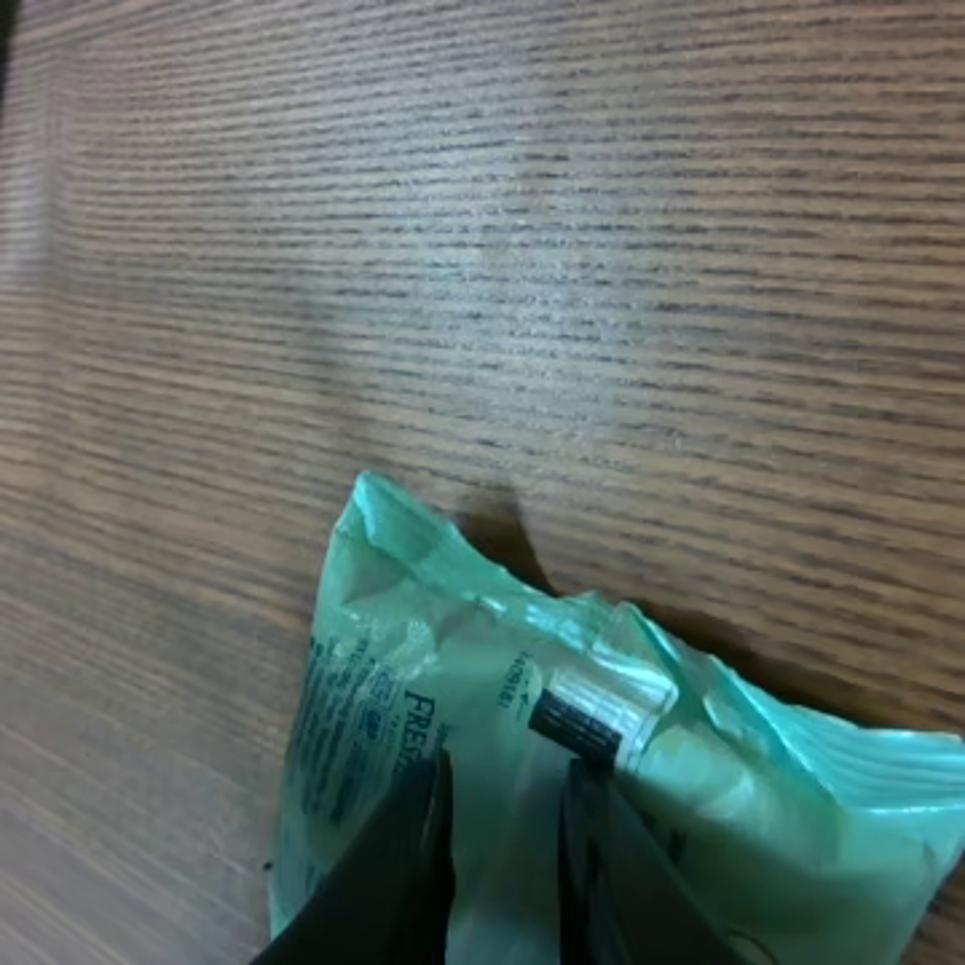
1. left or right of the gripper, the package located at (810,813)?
right
